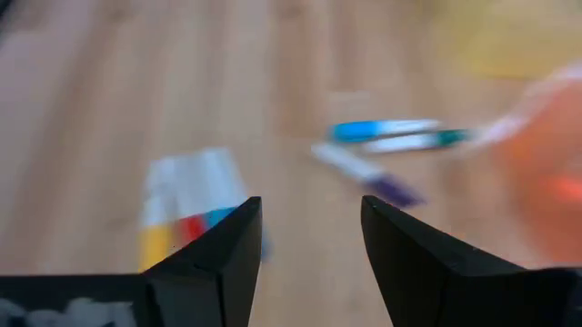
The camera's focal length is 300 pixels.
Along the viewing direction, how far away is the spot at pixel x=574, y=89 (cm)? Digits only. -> 21.4
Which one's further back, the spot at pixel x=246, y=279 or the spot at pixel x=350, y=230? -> spot at pixel x=350, y=230
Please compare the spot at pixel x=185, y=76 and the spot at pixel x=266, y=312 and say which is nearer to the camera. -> spot at pixel x=266, y=312
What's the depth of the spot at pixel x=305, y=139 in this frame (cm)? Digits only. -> 23.8
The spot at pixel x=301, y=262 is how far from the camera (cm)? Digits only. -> 19.4
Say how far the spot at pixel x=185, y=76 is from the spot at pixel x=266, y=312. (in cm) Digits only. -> 19.7
